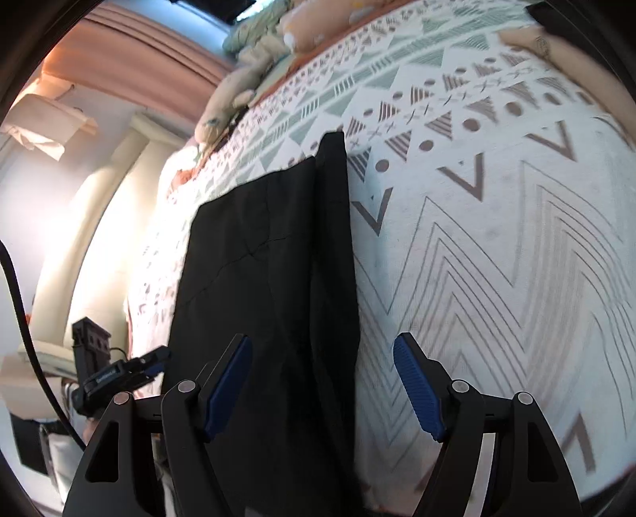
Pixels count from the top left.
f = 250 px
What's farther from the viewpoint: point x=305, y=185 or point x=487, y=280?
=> Point x=305, y=185, it's more distant.
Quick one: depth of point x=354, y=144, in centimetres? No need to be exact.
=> Close to 21 cm.
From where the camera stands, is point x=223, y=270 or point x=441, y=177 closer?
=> Point x=441, y=177 is nearer.
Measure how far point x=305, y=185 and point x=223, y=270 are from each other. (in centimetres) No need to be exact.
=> About 12 cm, straight-line.
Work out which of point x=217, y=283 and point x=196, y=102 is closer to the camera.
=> Point x=217, y=283, I think.
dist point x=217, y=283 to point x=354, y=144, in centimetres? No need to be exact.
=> The distance is about 20 cm.
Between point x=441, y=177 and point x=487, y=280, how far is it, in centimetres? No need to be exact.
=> roughly 8 cm
